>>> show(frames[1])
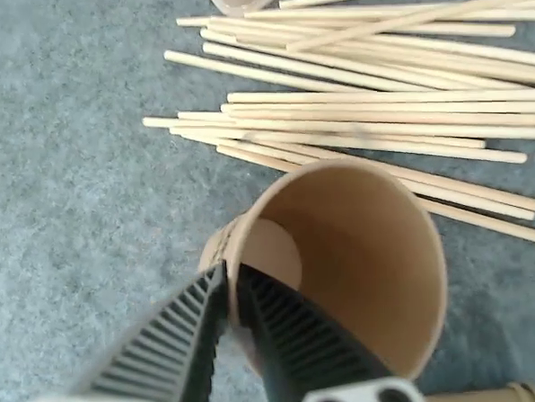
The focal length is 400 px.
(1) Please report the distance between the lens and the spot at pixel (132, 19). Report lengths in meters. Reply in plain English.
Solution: Looking through the camera, the spot at pixel (132, 19) is about 0.270m away.
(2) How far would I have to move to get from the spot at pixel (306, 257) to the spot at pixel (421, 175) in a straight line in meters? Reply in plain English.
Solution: A string stretched from the spot at pixel (306, 257) to the spot at pixel (421, 175) would measure 0.073m.
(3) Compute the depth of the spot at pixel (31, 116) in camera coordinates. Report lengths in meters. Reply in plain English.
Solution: Judging by eye, the spot at pixel (31, 116) is 0.277m from the camera.
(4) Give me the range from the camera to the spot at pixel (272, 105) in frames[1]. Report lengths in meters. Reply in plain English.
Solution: The spot at pixel (272, 105) in frames[1] sits 0.234m from the camera.
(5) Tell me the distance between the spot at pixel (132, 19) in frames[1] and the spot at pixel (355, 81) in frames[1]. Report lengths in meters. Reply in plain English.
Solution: The real-world distance between the spot at pixel (132, 19) in frames[1] and the spot at pixel (355, 81) in frames[1] is approximately 0.154m.
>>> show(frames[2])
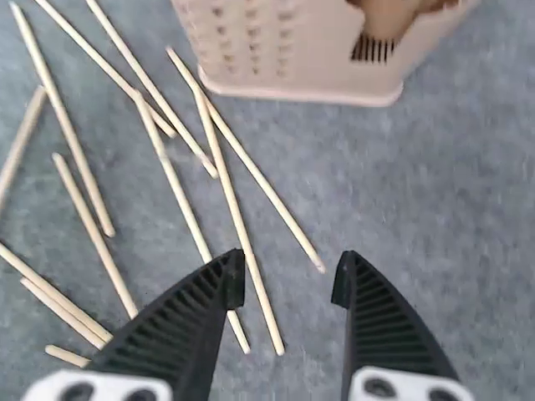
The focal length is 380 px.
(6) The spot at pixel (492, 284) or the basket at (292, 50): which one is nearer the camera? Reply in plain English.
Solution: Between the spot at pixel (492, 284) and the basket at (292, 50), the one more in the foreground is the basket at (292, 50).
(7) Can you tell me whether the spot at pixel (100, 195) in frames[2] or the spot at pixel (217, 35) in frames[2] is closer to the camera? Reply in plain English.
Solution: The spot at pixel (100, 195) in frames[2] and the spot at pixel (217, 35) in frames[2] differ in depth, and the closer of them is the spot at pixel (217, 35) in frames[2].
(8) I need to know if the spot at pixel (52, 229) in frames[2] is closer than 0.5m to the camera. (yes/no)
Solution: yes
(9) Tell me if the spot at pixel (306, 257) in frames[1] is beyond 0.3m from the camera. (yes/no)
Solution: no
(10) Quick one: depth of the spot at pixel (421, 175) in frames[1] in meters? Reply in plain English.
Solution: The estimated depth of the spot at pixel (421, 175) in frames[1] from the camera is 0.211m.
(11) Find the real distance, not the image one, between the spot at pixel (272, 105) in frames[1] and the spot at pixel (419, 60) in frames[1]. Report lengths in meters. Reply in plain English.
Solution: The distance from the spot at pixel (272, 105) in frames[1] to the spot at pixel (419, 60) in frames[1] is 0.081m.
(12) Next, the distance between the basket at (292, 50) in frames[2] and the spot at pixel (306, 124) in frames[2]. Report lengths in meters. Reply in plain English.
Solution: The real-world distance between the basket at (292, 50) in frames[2] and the spot at pixel (306, 124) in frames[2] is approximately 0.073m.
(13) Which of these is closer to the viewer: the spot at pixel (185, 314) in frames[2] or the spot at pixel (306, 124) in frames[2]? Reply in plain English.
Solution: Comparing the spot at pixel (185, 314) in frames[2] and the spot at pixel (306, 124) in frames[2], the smaller distance from the camera belongs to the spot at pixel (185, 314) in frames[2].
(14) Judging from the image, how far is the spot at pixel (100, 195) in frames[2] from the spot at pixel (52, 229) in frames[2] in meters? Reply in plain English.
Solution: The actual distance between the spot at pixel (100, 195) in frames[2] and the spot at pixel (52, 229) in frames[2] is close to 0.039m.
